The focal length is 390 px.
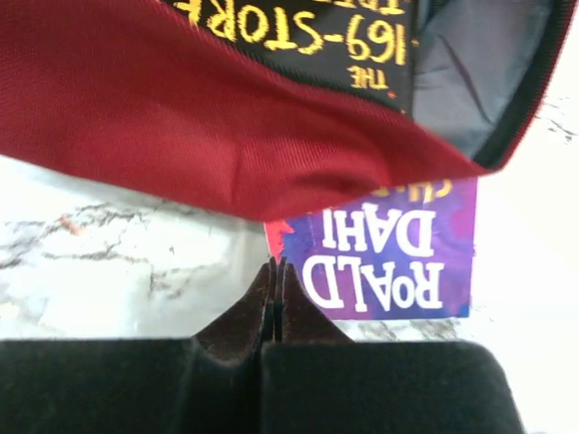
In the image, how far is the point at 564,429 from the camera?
0.24 m

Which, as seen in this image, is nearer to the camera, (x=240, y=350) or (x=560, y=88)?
(x=240, y=350)

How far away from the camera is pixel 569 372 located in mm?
237

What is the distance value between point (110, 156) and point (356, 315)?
0.444 ft

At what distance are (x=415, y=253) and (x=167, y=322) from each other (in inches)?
5.07

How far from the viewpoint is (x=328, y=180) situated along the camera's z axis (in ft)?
0.60

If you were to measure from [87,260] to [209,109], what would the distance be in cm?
9.5

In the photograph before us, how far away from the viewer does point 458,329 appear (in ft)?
0.73

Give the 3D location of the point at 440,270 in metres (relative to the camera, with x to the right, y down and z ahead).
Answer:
(0.076, 0.027, 0.195)

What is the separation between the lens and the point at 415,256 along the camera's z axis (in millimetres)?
194

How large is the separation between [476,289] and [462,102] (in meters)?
0.11

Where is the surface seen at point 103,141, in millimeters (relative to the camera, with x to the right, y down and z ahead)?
(-79, -32, 168)

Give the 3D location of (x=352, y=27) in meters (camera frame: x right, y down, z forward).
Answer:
(0.028, -0.083, 0.171)

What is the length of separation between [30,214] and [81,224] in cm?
2.3

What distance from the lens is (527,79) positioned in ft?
0.62

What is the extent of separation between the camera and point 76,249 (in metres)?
0.19

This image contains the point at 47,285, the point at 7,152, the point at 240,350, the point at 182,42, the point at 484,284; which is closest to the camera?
the point at 240,350

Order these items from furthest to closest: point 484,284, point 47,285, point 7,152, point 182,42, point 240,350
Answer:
point 484,284 → point 47,285 → point 7,152 → point 182,42 → point 240,350

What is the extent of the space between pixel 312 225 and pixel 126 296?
9.8cm

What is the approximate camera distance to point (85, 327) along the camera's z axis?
0.19 metres

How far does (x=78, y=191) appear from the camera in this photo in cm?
18.9

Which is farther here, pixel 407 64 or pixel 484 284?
pixel 484 284

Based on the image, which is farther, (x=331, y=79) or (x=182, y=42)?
(x=331, y=79)
